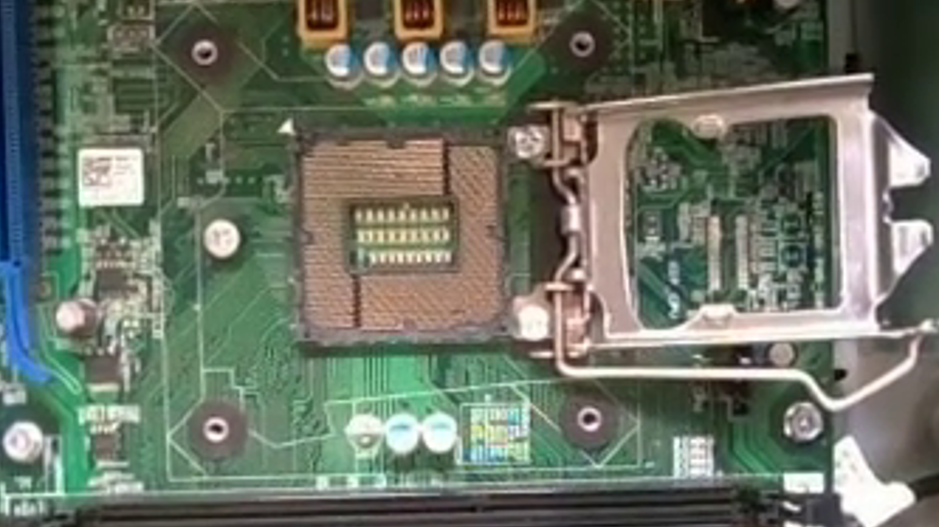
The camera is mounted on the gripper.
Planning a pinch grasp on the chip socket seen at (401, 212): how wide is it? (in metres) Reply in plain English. The physical width of the chip socket seen at (401, 212) comes out to 0.041 m.
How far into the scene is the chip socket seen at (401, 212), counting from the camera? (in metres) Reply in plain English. Relative to the camera, the chip socket seen at (401, 212) sits at a depth of 0.223 m.
